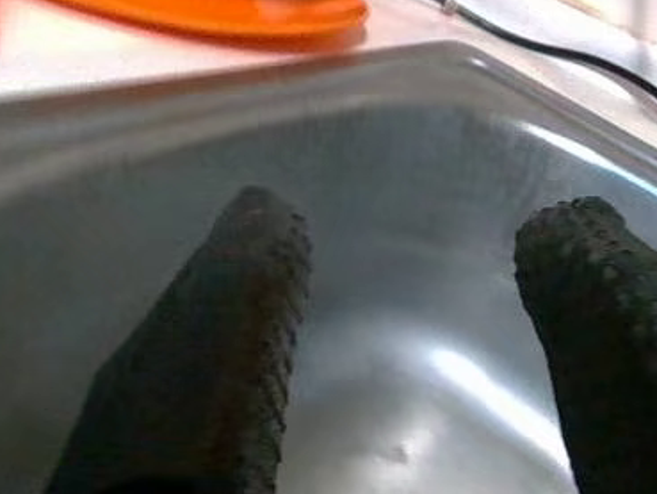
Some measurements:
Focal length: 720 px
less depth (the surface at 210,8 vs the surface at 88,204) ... The surface at 88,204
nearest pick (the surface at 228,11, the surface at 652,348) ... The surface at 652,348
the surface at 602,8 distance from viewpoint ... 431 mm
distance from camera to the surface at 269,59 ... 322 mm
